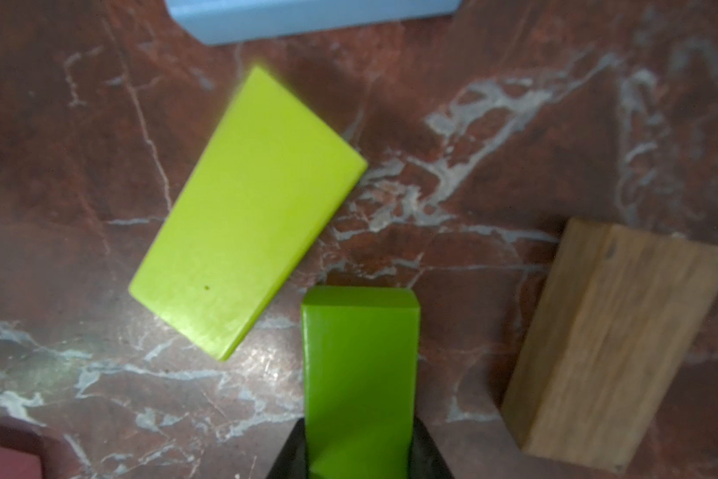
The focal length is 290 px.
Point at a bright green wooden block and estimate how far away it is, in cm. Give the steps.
Location: (278, 171)
Opposite edges: (164, 320), (313, 114)
Span in the image = √((313 - 164)² + (320 - 114)²) = 254 px
True span ≈ 6.0 cm
Distance = focal length × true span / span in the image = 290 × 6.0 / 254 = 6.9 cm
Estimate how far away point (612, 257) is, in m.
0.066
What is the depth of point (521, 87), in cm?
7.2
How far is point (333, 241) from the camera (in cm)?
8.3
